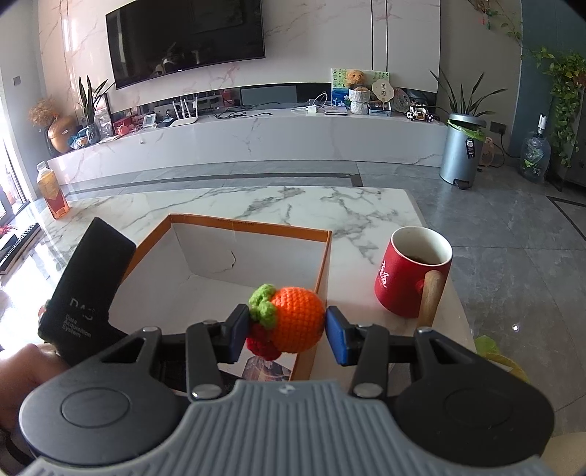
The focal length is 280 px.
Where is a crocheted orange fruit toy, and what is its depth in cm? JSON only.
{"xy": [288, 316], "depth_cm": 12.6}
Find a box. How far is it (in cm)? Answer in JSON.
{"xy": [196, 266], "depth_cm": 38.0}
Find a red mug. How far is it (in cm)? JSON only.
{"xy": [405, 271], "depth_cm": 27.8}
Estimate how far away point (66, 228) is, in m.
0.547
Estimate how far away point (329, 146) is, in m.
1.631
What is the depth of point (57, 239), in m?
0.512
